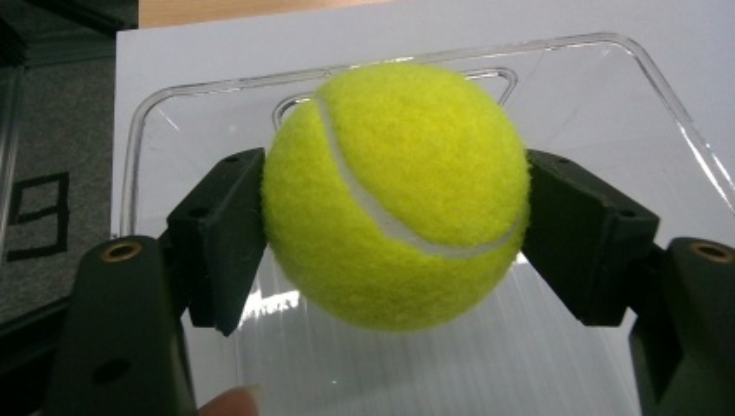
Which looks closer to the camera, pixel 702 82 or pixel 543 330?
pixel 543 330

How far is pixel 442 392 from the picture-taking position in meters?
0.148

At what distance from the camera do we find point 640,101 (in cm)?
12.5

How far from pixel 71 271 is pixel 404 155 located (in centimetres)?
100.0

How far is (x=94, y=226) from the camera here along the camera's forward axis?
0.853 m

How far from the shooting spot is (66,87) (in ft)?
3.268

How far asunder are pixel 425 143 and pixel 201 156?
0.323 ft

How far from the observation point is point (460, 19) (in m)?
0.234

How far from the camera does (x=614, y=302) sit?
8.0cm

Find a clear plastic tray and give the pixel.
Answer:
(607,78)

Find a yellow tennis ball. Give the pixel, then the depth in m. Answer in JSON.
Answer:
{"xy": [394, 196], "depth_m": 0.063}

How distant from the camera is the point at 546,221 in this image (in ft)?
0.300

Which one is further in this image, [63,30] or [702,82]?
[63,30]

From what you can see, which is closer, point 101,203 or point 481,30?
point 481,30

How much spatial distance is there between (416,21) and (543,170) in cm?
17.6

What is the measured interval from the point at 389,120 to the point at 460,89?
17 mm

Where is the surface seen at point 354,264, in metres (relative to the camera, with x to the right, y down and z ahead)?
(-0.002, 0.010, 0.066)

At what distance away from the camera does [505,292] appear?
16.5cm

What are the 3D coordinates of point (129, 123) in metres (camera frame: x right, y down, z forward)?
(-0.125, -0.044, 0.196)
